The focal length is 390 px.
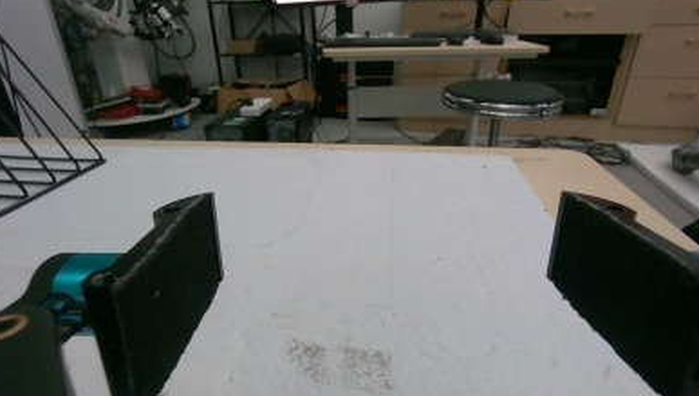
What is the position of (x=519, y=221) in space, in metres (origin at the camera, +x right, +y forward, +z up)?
(0.130, 0.303, -0.018)

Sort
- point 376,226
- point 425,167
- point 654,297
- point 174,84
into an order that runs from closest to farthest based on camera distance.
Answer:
point 654,297
point 376,226
point 425,167
point 174,84

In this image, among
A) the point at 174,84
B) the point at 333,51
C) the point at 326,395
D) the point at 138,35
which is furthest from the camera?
the point at 174,84

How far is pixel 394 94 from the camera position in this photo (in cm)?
185.9

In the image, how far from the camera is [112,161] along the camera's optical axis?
1.419 feet

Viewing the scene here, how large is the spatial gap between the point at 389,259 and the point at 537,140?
2426mm

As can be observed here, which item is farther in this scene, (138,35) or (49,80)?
(138,35)

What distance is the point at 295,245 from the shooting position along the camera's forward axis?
27.8 cm

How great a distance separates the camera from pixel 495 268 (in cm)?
25.1

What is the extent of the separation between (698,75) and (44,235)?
9.647ft

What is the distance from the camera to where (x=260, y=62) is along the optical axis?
10.547ft

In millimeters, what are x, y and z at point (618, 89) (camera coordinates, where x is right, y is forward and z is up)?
(1576, 2305, 635)

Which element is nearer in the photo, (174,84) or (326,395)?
(326,395)

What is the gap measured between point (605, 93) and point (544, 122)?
1.266ft

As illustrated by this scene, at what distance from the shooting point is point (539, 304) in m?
0.221

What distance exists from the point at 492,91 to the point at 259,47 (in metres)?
2.315

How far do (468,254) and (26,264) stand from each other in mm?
298

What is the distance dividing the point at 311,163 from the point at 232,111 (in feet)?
4.901

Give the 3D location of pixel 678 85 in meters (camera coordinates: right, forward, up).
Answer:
(1.844, 2.214, 0.629)

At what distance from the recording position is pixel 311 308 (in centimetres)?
22.2

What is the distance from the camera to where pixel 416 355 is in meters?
0.192

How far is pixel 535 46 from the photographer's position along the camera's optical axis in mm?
1407
